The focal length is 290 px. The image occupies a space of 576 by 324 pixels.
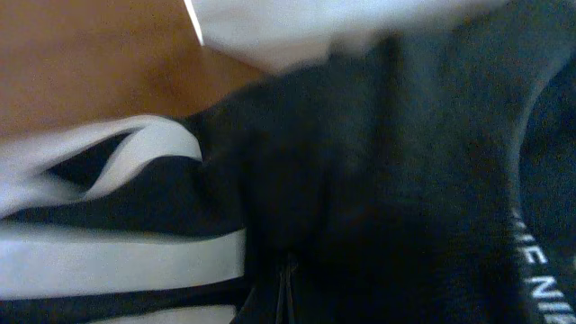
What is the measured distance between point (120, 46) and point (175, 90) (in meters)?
0.058

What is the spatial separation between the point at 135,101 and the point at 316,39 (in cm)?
17.5

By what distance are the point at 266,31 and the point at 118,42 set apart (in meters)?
0.134

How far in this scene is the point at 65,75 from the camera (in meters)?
0.235

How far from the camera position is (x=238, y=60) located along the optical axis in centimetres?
29.6

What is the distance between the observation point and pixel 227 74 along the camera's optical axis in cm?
28.9

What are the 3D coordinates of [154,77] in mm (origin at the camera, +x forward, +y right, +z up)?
(282, -130, 82)

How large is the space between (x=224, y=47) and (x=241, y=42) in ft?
0.093

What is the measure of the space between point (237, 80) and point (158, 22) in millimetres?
91

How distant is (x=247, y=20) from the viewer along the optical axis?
24.9cm

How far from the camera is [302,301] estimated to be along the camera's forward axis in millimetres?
62

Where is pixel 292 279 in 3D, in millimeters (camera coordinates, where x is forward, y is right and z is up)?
(72, 1, -29)

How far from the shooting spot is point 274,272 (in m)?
0.076

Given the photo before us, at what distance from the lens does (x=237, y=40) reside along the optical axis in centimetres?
27.3

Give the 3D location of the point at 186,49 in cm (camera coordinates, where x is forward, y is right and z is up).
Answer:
(29.9, -10.5, 11.7)

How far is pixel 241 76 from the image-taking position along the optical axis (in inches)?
11.26

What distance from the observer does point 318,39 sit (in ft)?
0.729
